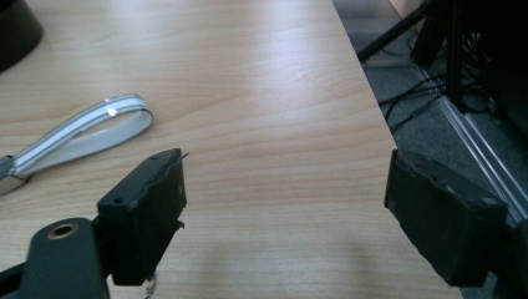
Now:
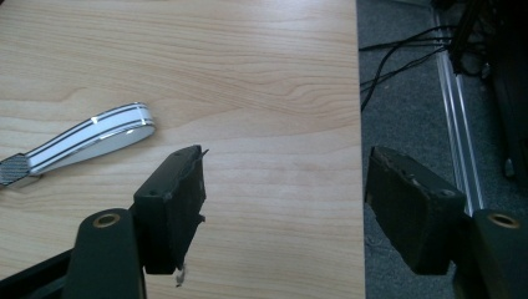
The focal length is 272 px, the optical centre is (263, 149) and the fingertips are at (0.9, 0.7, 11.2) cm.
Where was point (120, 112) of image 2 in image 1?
[111, 103]
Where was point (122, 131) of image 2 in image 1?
[113, 123]
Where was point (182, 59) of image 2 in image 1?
[180, 70]
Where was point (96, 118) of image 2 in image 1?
[85, 112]
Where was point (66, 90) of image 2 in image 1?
[66, 107]
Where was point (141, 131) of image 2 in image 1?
[136, 125]
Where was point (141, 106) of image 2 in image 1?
[134, 96]
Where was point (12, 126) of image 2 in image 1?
[9, 142]
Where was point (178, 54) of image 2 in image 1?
[176, 67]
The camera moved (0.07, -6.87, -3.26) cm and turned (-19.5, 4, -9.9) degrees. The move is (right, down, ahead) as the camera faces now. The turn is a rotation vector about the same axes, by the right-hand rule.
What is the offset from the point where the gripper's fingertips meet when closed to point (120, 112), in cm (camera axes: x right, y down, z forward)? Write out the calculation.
Same point in image 1: (111, 103)
Lens distortion: small
Without the rotation = (111, 103) rotated by (19.5, -4, 9.9) degrees = (80, -42)
Shift in y = -42 - 112 = -154 px
Pixels from centre = -42 - 149 = -191 px
Depth = (focal length * move down - pixels from centre * move ahead) / shift = (272 * (-6.87) - (-191) * (-3.26)) / (-154) = (-1868.64 - 622.66) / (-154) = -2491.3 / (-154) = 16.2 cm
Right of the camera = (x - centre x) * depth / focal length = (120 - 263) * 16.2 / 272 = -8.5 cm
Down from the camera = (y - centre y) * depth / focal length = (112 - 149) * 16.2 / 272 = -2.2 cm
From the fingertips = (right, down, depth) - fingertips = (-8.5, -2.2, 16.2) - (0.9, 0.7, 11.2) = (-9.4, -2.9, 5.0) cm
Between the fingers? no
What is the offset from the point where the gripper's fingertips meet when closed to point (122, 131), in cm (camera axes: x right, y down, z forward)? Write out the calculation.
Same point in image 1: (113, 123)
Lens distortion: small
Without the rotation = (113, 123) rotated by (19.5, -4, 9.9) degrees = (84, -14)
Shift in y = -14 - 131 = -145 px
Pixels from centre = -14 - 149 = -163 px
Depth = (focal length * move down - pixels from centre * move ahead) / shift = (272 * (-6.87) - (-163) * (-3.26)) / (-145) = (-1868.64 - 531.38) / (-145) = -2400.02 / (-145) = 16.6 cm
Right of the camera = (x - centre x) * depth / focal length = (122 - 263) * 16.6 / 272 = -8.6 cm
Down from the camera = (y - centre y) * depth / focal length = (131 - 149) * 16.6 / 272 = -1.1 cm
From the fingertips = (right, down, depth) - fingertips = (-8.6, -1.1, 16.6) - (0.9, 0.7, 11.2) = (-9.5, -1.8, 5.4) cm
Between the fingers? no
